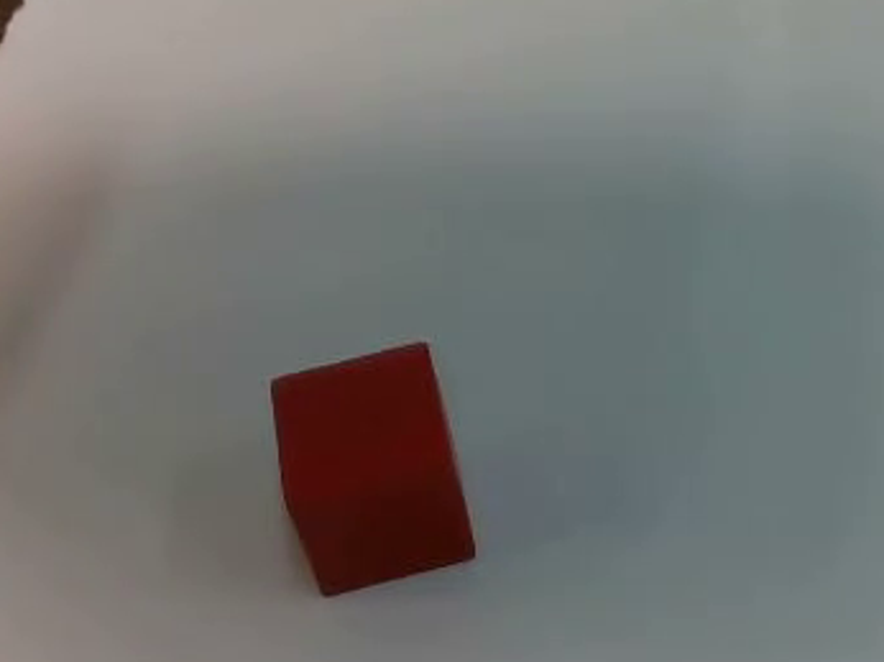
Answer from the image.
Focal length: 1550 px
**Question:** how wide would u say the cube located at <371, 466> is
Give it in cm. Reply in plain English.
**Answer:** A grasp on the cube located at <371, 466> requires a jaw opening of about 4.9 cm.

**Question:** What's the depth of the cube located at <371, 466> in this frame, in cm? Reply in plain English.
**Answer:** The distance between the lens and the cube located at <371, 466> is 44.5 cm.

